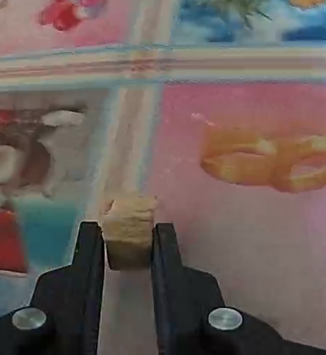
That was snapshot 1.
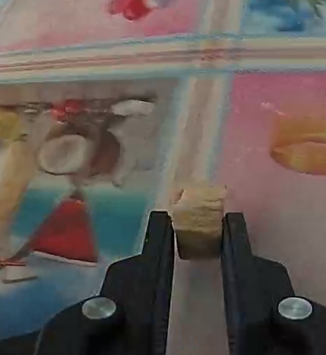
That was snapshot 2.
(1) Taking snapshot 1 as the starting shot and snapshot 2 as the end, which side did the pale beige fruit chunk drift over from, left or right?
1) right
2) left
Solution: 2
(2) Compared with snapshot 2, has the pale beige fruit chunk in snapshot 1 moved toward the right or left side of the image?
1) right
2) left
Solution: 2
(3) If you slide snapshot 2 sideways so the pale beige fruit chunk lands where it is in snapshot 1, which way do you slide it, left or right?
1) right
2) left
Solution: 2
